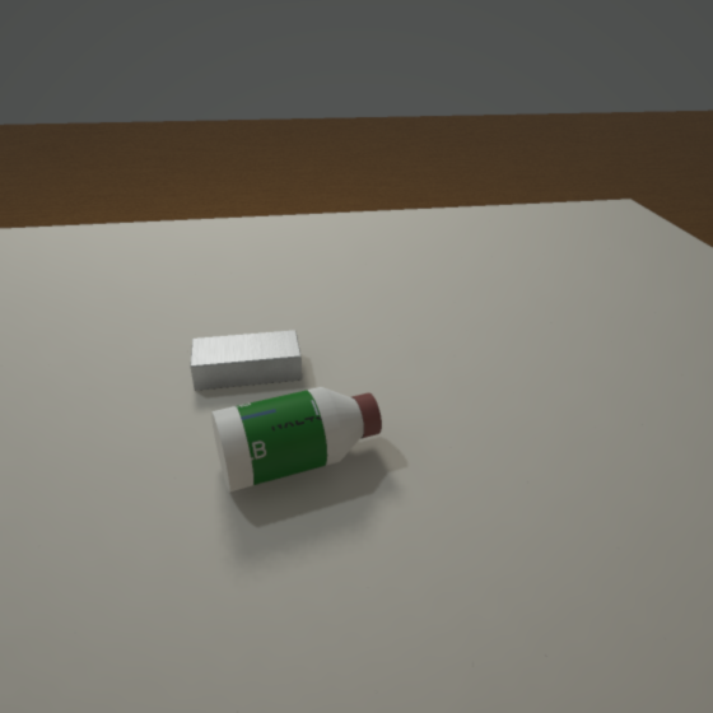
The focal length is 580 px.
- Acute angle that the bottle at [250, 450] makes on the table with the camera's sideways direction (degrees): 22
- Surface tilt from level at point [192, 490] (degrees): 0
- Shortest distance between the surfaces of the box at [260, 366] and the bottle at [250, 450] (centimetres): 6
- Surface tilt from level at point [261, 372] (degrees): 90
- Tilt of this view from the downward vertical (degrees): 56
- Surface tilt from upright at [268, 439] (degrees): 43
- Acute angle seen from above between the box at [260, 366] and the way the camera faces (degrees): 78
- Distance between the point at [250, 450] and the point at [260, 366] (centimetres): 12
